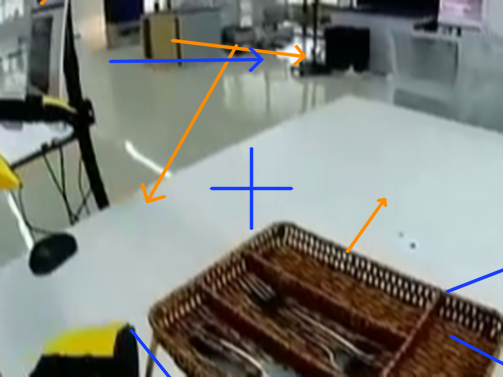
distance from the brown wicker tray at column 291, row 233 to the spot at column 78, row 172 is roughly 275 centimeters
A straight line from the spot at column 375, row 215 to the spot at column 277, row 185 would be 21 centimeters long.
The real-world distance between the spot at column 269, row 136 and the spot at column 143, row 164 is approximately 208 centimeters.
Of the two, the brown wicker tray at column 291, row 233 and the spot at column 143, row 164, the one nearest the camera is the brown wicker tray at column 291, row 233.
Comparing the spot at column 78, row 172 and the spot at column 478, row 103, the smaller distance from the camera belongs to the spot at column 478, row 103.
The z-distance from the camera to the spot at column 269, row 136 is 95 centimeters.
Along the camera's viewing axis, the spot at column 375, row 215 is 63 centimeters out.
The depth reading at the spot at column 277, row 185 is 75 centimeters.
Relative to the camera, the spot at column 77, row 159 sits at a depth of 307 centimeters.
